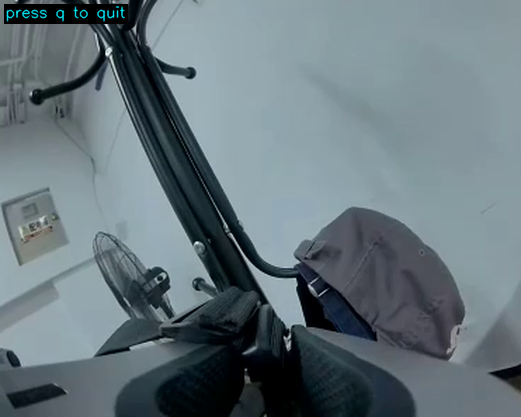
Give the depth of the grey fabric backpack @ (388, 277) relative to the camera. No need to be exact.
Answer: ~0.18 meters
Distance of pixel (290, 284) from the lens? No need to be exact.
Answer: ~0.95 meters
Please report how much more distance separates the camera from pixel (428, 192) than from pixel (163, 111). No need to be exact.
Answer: ~0.34 meters
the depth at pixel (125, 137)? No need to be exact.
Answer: ~1.39 meters
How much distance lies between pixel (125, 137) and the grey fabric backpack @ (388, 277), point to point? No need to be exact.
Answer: ~1.75 meters
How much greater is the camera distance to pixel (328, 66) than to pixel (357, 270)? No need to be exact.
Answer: ~0.43 meters
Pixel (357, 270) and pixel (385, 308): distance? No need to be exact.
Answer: ~0.05 meters
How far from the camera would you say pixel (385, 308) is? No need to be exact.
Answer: ~0.17 meters
